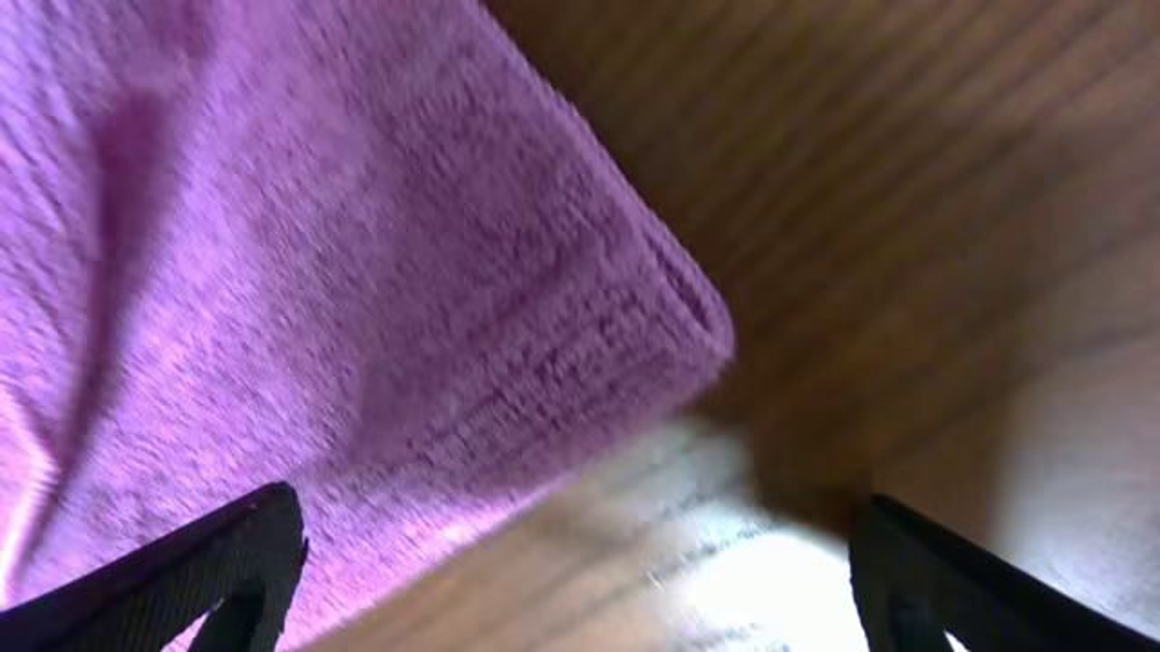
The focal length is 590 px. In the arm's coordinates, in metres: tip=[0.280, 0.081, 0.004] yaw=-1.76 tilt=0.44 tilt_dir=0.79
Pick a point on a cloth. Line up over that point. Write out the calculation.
Cloth: at (356, 296)
Going straight down, the gripper lands at: (610, 488)
Gap right in the picture: about -0.054 m
Gap up in the picture: about 0.034 m
Picture right, in the arm's axes = (cos(yaw), sin(yaw)) = (cos(-1.76), sin(-1.76)) = (-0.188, -0.982)
Picture up, in the arm's axes = (-sin(yaw), cos(yaw)) = (0.982, -0.188)
Move = gap right * picture right + gap up * picture up = -0.054 * (-0.188, -0.982) + 0.034 * (0.982, -0.188) = (0.044, 0.047) m
Goal = tip + move = (0.280, 0.081) + (0.044, 0.047) = (0.324, 0.128) m
Distance to move = sqrt(0.044^2 + 0.047^2) = 0.064 m
Lined up already (within 0.02 m)? 0.064 >= 0.02, so no
